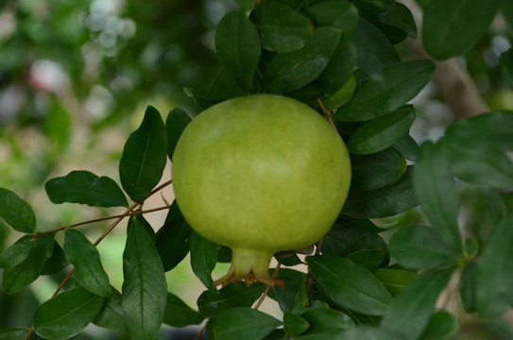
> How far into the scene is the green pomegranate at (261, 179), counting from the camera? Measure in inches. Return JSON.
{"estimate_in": 13.9}
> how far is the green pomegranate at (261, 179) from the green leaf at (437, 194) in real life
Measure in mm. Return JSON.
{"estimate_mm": 70}
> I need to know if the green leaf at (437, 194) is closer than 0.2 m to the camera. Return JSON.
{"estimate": false}
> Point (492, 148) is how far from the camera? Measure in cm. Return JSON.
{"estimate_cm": 33.6}
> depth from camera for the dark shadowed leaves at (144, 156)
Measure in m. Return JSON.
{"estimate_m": 0.448}
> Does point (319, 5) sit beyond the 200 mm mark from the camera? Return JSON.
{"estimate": true}
